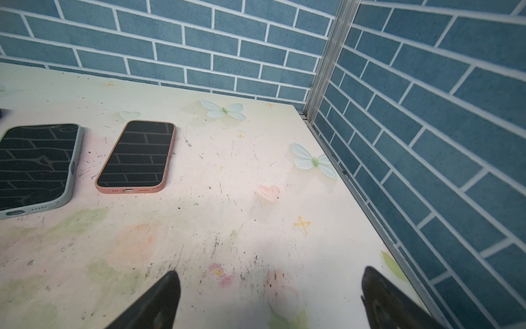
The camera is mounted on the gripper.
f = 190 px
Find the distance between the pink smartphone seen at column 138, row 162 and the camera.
approx. 26.1 cm

